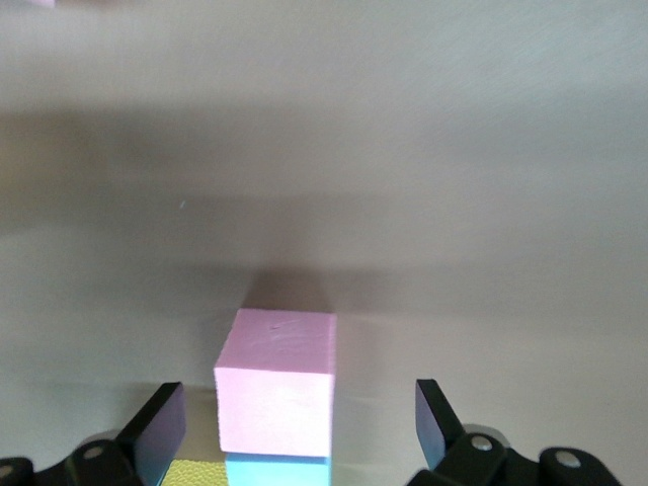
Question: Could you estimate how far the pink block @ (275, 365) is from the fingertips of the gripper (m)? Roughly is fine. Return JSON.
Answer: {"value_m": 0.04}

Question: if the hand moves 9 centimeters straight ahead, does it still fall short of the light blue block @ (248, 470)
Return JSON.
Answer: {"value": false}

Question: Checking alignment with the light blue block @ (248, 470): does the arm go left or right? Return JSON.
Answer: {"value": "left"}

